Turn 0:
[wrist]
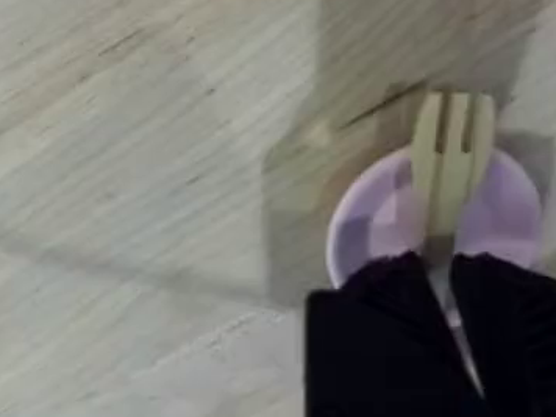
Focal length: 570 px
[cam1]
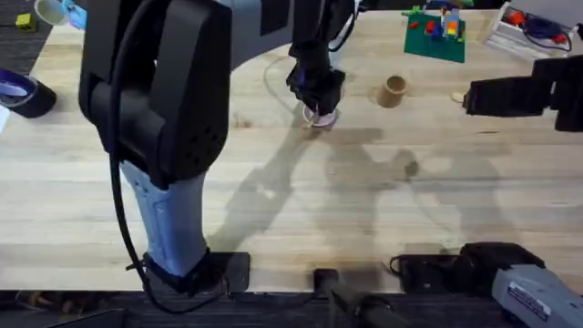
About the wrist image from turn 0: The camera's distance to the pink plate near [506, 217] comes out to 0.209 m.
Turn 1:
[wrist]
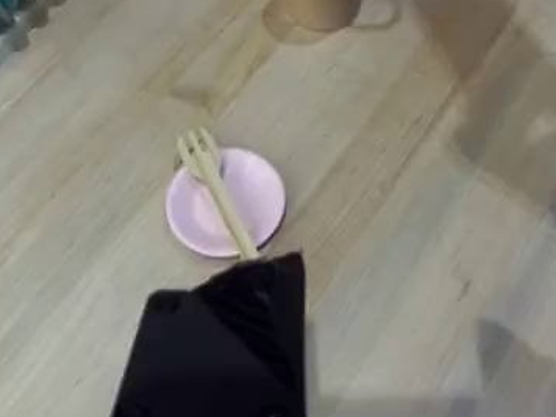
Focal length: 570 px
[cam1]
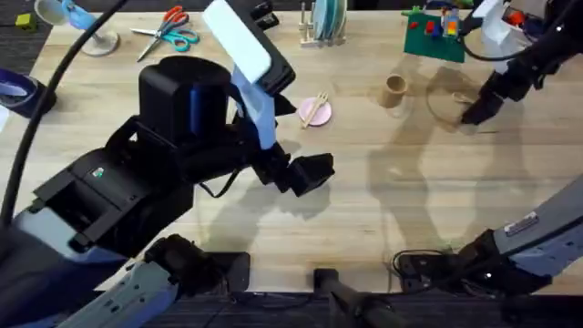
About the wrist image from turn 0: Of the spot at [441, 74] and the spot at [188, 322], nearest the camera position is the spot at [441, 74].
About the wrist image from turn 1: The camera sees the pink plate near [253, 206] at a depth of 0.383 m.
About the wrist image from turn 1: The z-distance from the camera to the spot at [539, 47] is 0.430 m.
